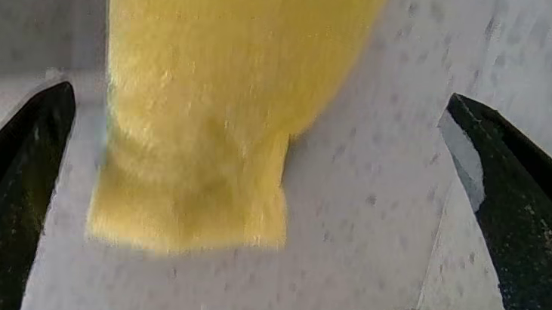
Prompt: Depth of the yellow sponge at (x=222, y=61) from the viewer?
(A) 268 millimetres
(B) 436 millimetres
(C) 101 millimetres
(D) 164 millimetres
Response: C

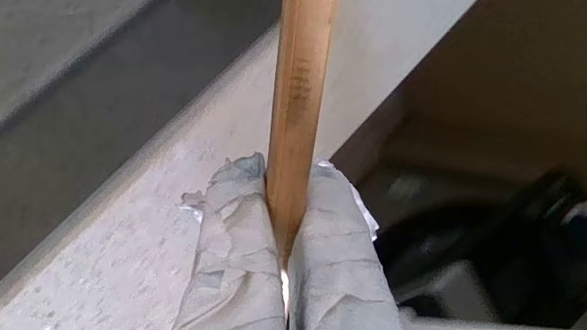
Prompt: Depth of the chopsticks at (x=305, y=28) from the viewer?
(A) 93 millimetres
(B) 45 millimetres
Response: A

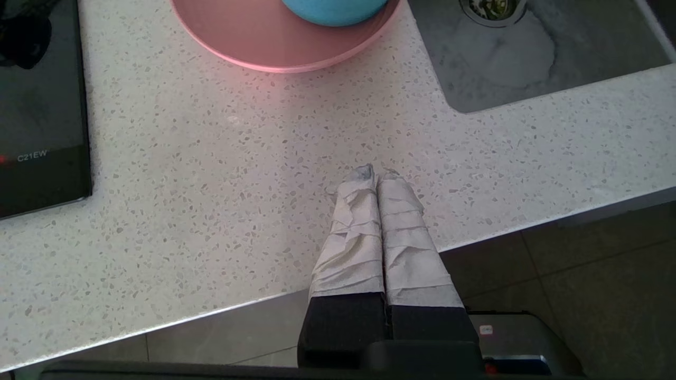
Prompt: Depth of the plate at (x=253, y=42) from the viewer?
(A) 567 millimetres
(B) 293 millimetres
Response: B

